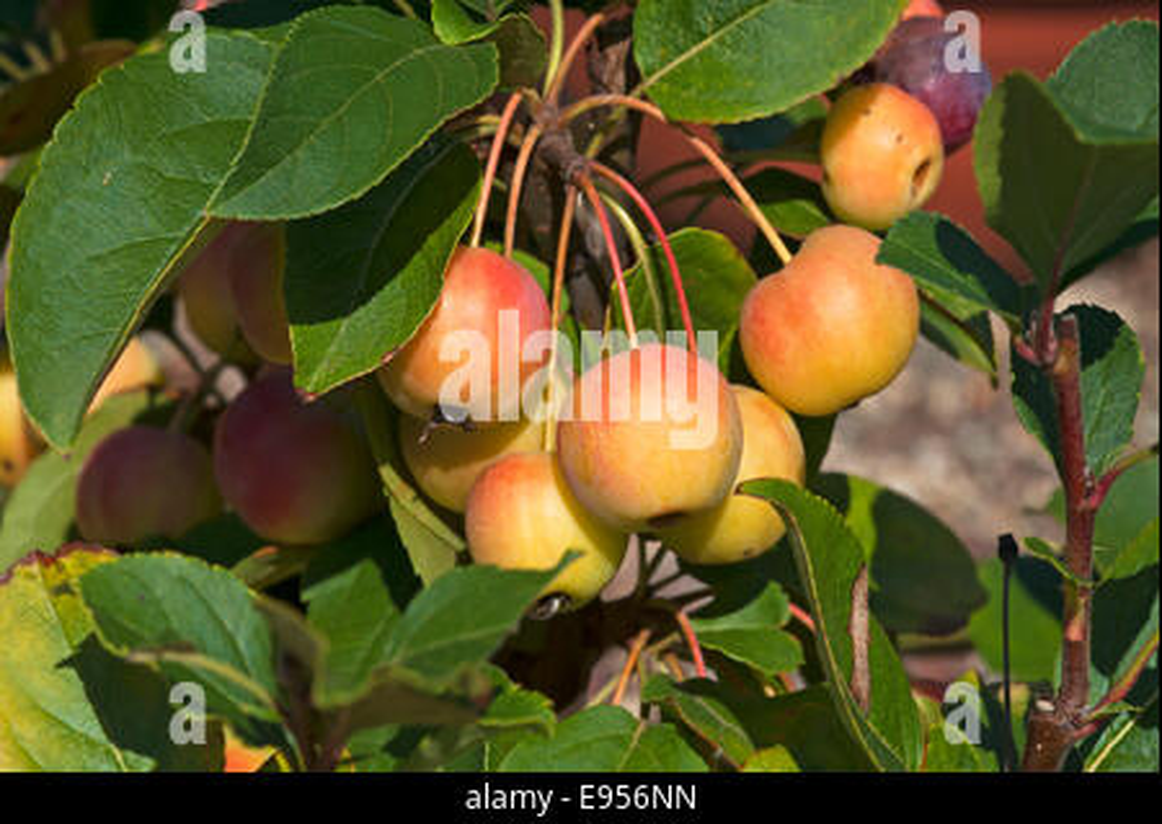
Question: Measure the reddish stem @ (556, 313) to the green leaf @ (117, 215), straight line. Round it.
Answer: 8 cm

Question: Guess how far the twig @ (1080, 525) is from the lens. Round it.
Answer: 37 cm

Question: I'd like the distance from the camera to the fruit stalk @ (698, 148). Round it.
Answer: 43 cm

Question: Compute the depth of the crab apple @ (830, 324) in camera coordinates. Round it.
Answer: 41 cm

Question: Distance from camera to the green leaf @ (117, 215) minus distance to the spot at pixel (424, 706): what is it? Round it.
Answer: 6 cm

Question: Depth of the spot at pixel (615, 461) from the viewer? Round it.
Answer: 39 cm

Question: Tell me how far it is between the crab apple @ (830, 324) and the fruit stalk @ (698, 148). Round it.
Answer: 4 cm

